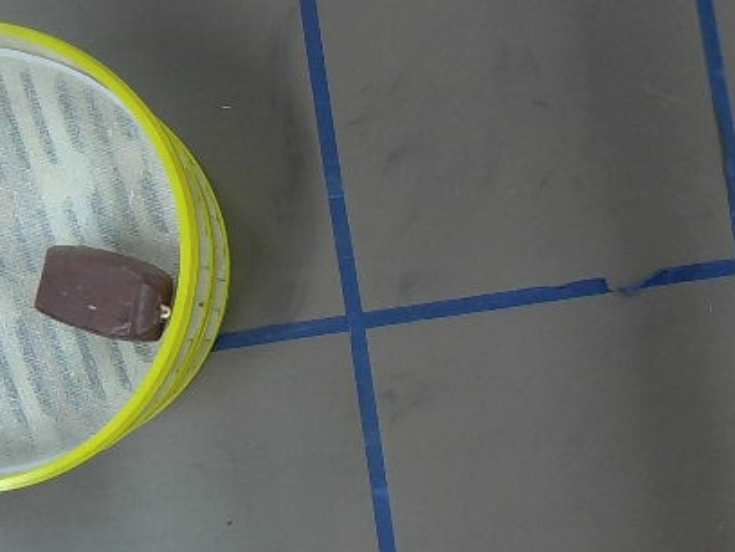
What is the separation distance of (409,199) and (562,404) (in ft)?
0.504

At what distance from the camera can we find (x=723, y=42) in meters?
0.521

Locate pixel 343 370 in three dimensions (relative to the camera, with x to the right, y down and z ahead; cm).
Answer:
(-1.5, 5.7, 50.2)

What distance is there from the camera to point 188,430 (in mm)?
497

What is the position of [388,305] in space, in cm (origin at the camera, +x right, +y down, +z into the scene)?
(1.2, 1.8, 50.5)

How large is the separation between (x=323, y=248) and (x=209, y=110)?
0.108m

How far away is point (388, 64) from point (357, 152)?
0.056 metres

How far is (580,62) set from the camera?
20.35 inches

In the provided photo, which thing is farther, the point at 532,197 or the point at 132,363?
the point at 532,197

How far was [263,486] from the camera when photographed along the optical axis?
0.497 meters

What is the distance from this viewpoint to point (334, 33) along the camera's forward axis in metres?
0.512

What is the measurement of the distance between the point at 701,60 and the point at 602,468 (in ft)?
0.823

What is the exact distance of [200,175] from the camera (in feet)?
1.557

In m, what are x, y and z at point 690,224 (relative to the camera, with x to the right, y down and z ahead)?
(0.192, -0.030, 0.515)

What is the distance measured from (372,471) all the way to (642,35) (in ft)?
1.009

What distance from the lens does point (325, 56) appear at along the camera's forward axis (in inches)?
20.11

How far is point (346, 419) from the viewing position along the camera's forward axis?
1.644ft

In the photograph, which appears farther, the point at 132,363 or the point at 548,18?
the point at 548,18

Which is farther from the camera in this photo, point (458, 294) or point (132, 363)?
point (458, 294)

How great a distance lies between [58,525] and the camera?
0.490 m

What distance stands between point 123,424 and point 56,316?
0.061 m
